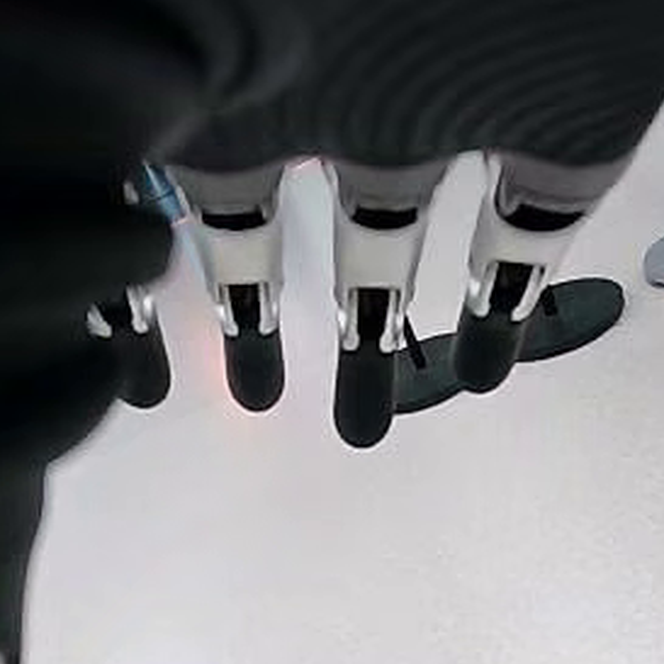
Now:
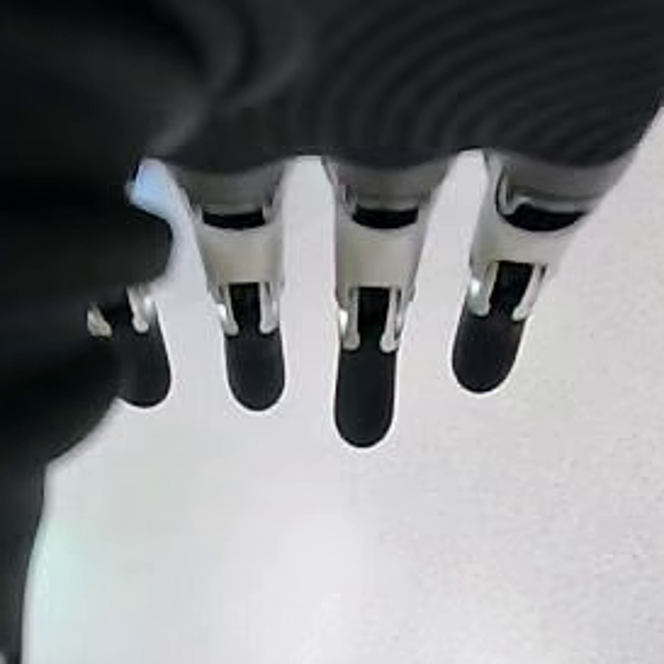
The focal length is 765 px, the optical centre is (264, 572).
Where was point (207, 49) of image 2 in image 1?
on the gripper
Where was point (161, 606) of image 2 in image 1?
out of view
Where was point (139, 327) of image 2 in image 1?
on the gripper
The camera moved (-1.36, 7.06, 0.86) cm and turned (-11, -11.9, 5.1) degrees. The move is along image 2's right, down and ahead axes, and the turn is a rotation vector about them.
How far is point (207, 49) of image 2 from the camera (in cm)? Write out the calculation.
In image 1: it moves with the camera, so can't triangulate
Depth by eye ≈ 5.7 cm
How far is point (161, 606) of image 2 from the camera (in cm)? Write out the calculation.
In image 1: out of view, so can't triangulate
Depth by eye ≈ 110.3 cm
